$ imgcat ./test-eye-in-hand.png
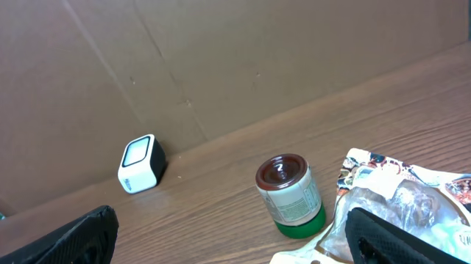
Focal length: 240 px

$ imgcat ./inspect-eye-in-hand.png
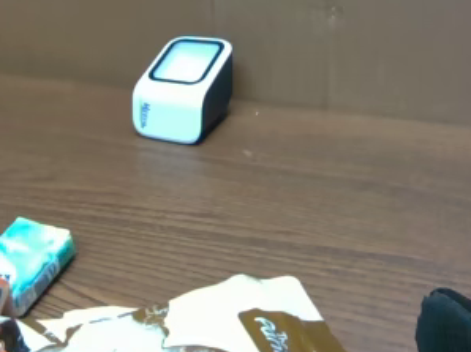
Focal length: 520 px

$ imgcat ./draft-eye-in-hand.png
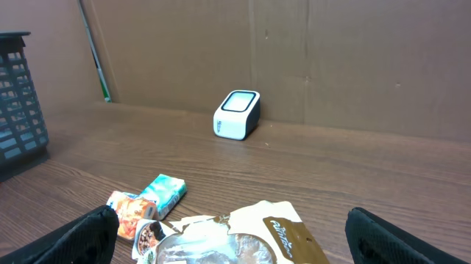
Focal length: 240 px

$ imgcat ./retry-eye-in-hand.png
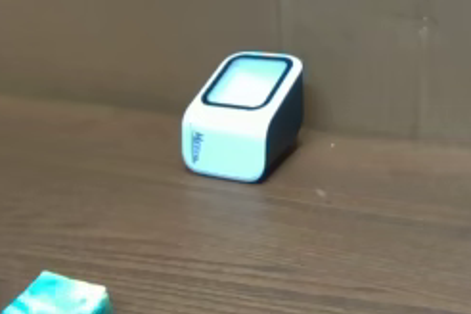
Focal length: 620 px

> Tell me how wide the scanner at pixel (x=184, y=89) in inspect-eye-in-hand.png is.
From the image, the width of the scanner at pixel (x=184, y=89) in inspect-eye-in-hand.png is estimated at 12.0 cm.
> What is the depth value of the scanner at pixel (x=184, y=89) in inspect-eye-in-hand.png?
The distance from the camera to the scanner at pixel (x=184, y=89) in inspect-eye-in-hand.png comes out to 56.3 cm.
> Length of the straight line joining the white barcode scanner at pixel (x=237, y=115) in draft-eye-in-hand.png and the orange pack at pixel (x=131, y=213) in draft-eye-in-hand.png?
distance from the white barcode scanner at pixel (x=237, y=115) in draft-eye-in-hand.png to the orange pack at pixel (x=131, y=213) in draft-eye-in-hand.png is roughly 32.2 cm
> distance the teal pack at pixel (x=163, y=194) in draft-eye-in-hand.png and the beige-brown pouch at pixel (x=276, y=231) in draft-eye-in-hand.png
Taking depth into account, the teal pack at pixel (x=163, y=194) in draft-eye-in-hand.png and the beige-brown pouch at pixel (x=276, y=231) in draft-eye-in-hand.png are 18.1 cm apart.
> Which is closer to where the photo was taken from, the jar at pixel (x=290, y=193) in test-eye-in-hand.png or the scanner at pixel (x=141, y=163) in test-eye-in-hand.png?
Comparing the jar at pixel (x=290, y=193) in test-eye-in-hand.png and the scanner at pixel (x=141, y=163) in test-eye-in-hand.png, the smaller distance from the camera belongs to the jar.
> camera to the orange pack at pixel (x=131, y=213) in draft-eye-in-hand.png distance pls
The camera is separated from the orange pack at pixel (x=131, y=213) in draft-eye-in-hand.png by 31.7 cm.
